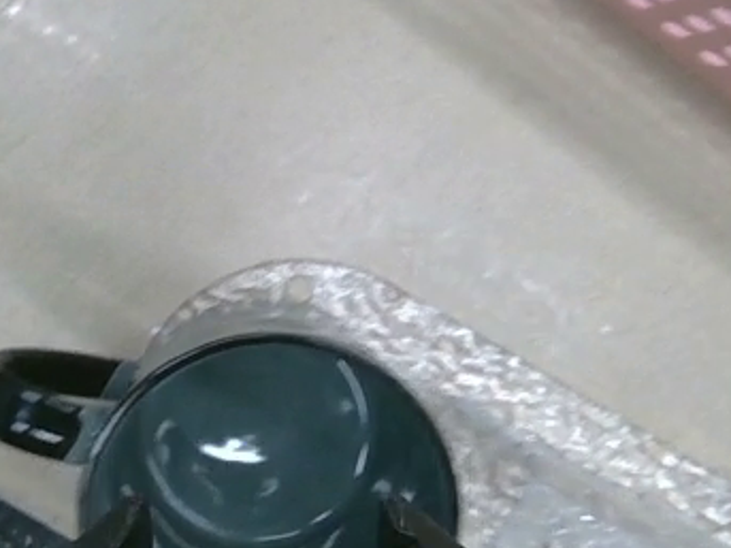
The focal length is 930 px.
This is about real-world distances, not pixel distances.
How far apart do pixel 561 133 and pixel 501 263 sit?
0.154 feet

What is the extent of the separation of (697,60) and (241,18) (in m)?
0.143

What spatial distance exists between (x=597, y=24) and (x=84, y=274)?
186 mm

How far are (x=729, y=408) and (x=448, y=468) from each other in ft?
0.498

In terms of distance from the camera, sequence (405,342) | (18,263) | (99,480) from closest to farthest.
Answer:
(99,480) < (18,263) < (405,342)

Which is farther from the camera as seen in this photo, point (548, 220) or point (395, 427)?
point (548, 220)

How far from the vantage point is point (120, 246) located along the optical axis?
294 mm

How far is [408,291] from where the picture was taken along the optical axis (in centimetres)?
31.0

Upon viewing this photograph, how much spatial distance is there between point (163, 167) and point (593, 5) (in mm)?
150

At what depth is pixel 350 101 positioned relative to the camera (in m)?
0.301

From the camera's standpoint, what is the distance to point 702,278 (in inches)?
12.79

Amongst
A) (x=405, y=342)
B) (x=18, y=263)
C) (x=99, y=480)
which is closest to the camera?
(x=99, y=480)

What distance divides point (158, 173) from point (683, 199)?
175mm

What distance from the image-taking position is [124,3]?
0.940ft

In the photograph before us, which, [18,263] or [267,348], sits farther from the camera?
[18,263]

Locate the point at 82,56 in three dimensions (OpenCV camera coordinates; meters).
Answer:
(-0.090, -0.069, 0.286)

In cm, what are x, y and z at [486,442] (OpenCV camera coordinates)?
(4.0, 5.7, 31.9)

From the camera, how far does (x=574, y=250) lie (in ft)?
1.041

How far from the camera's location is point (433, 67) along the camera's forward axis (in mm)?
304

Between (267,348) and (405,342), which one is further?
(405,342)

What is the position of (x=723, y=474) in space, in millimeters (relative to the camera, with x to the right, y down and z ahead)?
(124, 70, 334)

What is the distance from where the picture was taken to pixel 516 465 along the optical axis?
321mm

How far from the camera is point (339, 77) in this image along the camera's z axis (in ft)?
0.982
